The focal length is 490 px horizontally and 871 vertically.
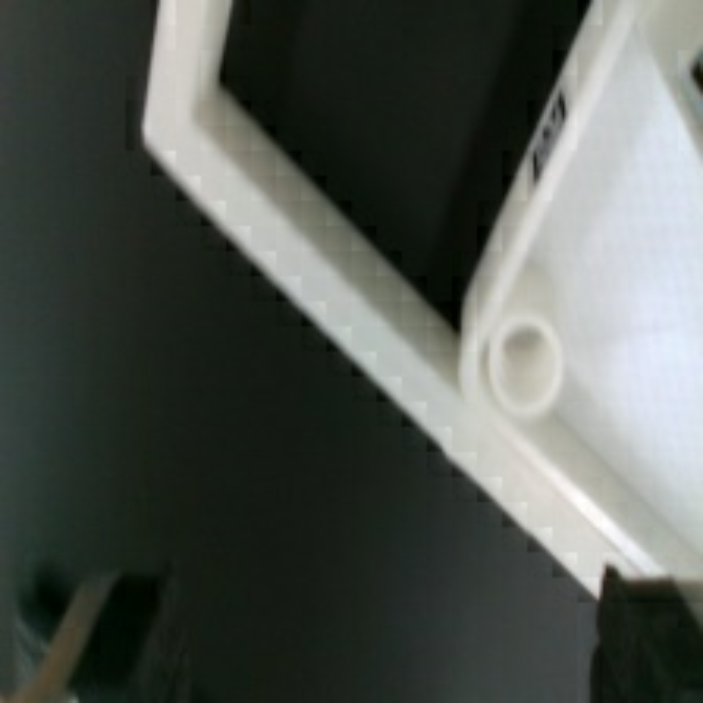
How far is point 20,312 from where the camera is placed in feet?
1.093

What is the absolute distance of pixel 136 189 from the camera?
11.10 inches

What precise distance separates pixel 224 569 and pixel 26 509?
172 mm

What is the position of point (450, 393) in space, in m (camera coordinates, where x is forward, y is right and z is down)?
(0.249, 0.047, 0.014)

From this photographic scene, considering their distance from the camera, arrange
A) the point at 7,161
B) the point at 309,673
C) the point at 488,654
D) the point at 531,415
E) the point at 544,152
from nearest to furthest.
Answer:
1. the point at 544,152
2. the point at 531,415
3. the point at 7,161
4. the point at 488,654
5. the point at 309,673

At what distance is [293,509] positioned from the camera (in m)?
0.334

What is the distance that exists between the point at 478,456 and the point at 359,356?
0.068 meters

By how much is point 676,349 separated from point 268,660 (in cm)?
30.5

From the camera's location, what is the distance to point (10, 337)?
34.3 cm

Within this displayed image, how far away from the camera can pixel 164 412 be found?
13.08 inches

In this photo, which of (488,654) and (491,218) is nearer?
(491,218)

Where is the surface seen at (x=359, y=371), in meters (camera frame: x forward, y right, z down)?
(0.287, 0.002, 0.008)

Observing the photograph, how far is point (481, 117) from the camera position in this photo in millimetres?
229

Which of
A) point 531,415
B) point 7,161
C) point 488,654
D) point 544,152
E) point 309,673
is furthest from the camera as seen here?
point 309,673

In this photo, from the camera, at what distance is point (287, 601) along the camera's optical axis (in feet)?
1.200

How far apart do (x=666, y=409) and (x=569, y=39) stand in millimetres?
121

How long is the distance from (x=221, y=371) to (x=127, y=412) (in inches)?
3.15

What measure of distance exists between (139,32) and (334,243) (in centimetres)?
11.6

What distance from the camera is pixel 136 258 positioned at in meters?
0.298

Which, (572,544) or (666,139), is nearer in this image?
(666,139)

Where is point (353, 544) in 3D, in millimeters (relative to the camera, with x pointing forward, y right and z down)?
(333, -2, 75)

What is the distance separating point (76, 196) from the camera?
29.3cm
